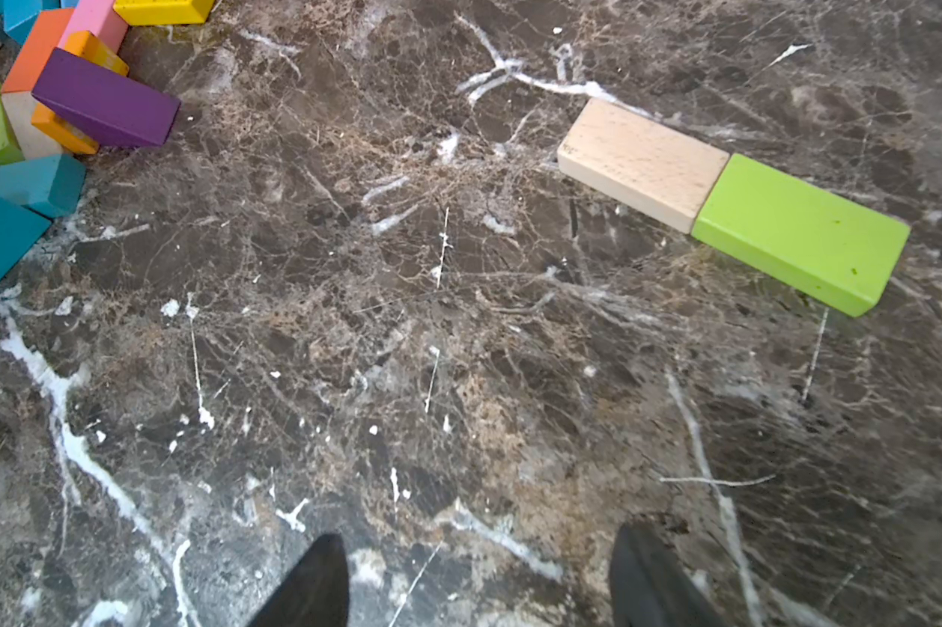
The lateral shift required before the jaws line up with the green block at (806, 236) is 10.9 centimeters to the right.
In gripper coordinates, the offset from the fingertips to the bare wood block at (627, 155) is 5.5 centimeters to the right, 3.7 centimeters up and 13.3 centimeters forward.
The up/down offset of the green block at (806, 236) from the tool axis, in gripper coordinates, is 2.0 centimeters up.
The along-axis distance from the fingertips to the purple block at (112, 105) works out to 20.9 centimeters.
